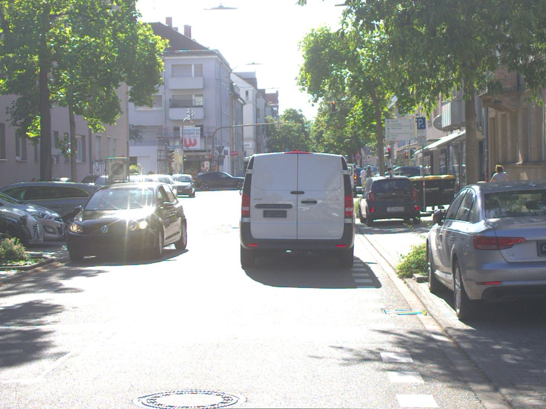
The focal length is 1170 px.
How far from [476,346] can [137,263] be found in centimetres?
1053

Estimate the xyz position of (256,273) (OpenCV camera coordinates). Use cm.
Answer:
(-25, 106, 1797)

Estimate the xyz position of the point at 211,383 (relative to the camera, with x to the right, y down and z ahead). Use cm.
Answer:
(-46, 133, 869)

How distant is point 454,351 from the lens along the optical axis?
10599 mm

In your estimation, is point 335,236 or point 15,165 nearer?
point 335,236

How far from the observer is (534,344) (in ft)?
34.9

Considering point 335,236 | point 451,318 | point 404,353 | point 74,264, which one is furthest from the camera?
point 74,264

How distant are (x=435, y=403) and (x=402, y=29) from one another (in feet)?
32.4

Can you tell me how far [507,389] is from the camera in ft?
28.2

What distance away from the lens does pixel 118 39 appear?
33439 mm

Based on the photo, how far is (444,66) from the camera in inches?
630

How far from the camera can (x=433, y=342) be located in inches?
435

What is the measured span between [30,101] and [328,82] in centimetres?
1073

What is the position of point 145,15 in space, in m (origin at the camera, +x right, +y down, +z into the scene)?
(-3.62, -5.34, 33.21)

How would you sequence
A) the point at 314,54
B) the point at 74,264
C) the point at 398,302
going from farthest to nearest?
the point at 314,54, the point at 74,264, the point at 398,302

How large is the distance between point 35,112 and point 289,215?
79.5 feet

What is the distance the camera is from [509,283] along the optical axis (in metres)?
11.5

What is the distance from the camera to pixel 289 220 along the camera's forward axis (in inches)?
716

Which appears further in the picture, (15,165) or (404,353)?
(15,165)

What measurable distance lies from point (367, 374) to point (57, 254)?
49.7ft

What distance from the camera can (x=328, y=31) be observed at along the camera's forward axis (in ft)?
133

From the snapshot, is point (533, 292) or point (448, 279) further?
point (448, 279)

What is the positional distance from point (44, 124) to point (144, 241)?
20041 mm
